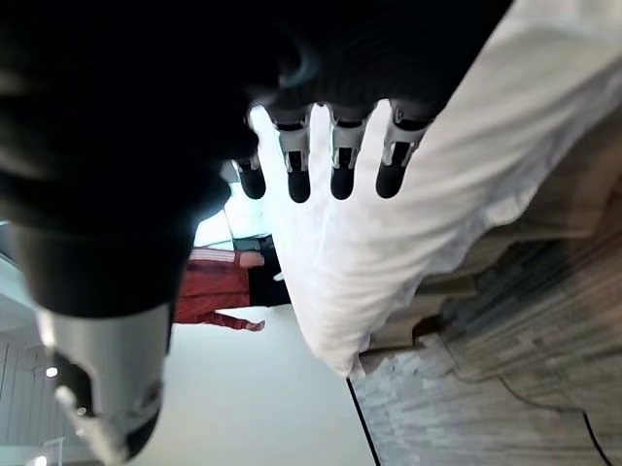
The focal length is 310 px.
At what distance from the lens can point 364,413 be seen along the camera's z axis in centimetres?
221.0

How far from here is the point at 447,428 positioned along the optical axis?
4.200 feet

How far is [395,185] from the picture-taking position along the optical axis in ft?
0.491

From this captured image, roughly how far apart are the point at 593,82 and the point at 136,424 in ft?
1.043

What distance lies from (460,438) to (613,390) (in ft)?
2.361

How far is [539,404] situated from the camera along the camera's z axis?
827 mm

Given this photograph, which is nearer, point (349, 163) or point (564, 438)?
point (349, 163)

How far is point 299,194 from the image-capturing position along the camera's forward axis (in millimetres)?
172

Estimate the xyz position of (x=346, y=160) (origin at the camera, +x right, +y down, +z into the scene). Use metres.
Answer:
(0.024, -0.042, 0.147)

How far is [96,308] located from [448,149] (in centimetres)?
29.0

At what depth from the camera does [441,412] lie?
1.292 metres

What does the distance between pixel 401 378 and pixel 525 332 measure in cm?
84.6

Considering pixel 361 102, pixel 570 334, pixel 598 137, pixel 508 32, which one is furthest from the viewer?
pixel 570 334

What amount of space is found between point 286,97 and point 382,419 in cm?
224.1

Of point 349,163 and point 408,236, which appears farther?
point 408,236

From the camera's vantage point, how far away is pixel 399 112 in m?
0.103

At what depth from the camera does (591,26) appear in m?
0.146

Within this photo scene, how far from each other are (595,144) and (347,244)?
0.306 meters

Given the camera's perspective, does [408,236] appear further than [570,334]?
No

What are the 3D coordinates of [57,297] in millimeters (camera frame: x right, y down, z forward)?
(-49, 10, 63)

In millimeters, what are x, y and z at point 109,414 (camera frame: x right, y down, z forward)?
(-48, 43, 80)

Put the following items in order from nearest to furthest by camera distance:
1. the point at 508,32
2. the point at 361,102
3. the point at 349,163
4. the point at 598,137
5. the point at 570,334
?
1. the point at 361,102
2. the point at 349,163
3. the point at 508,32
4. the point at 598,137
5. the point at 570,334

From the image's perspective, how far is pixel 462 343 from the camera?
3.485 feet
